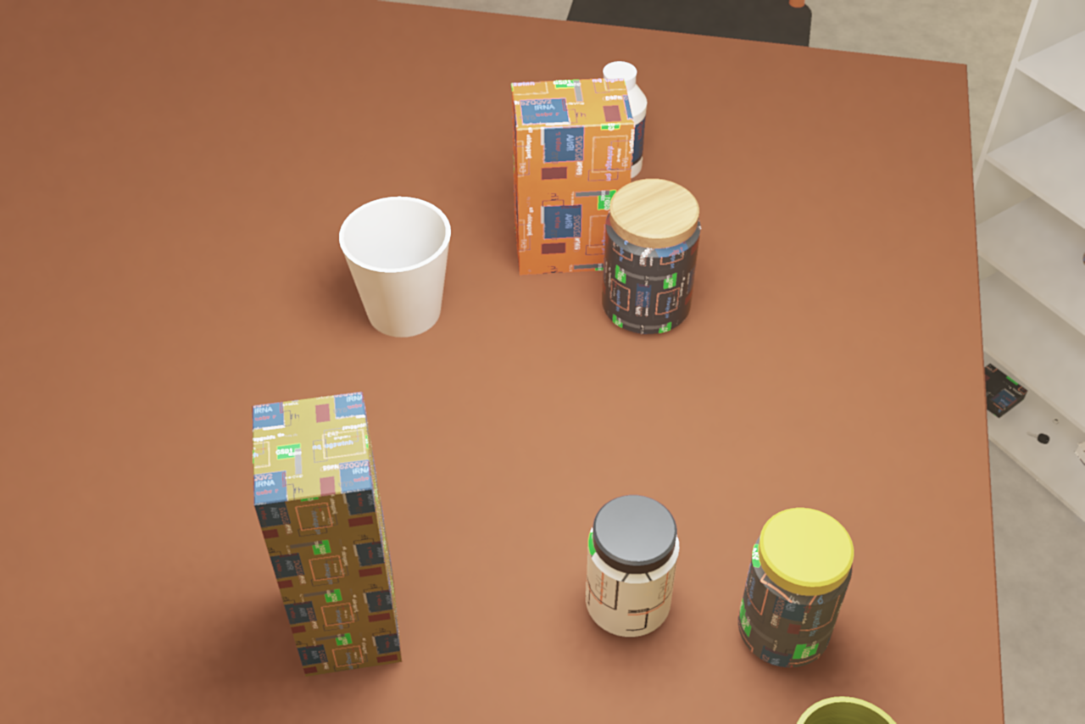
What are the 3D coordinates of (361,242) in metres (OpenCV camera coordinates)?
(-0.154, -0.102, 1.053)

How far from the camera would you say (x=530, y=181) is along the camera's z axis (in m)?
1.036

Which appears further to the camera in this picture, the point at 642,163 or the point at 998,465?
the point at 998,465

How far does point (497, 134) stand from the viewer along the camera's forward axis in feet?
4.110

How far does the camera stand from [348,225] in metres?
1.030

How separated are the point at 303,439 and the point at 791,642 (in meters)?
0.351

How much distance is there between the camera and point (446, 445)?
987 mm

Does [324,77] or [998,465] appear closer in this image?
[324,77]

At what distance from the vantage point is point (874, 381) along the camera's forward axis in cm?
103.2

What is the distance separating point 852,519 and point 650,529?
204 millimetres

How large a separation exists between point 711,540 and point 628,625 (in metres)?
0.110

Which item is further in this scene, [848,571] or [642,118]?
[642,118]

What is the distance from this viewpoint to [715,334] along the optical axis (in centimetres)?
106.8

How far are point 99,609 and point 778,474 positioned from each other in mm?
517

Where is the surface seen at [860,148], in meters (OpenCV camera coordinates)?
(0.318, -0.213, 1.237)

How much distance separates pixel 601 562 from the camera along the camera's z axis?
2.696 ft

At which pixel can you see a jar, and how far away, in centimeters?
[650, 256], 99.3 centimeters

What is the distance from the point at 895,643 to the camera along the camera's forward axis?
34.23 inches
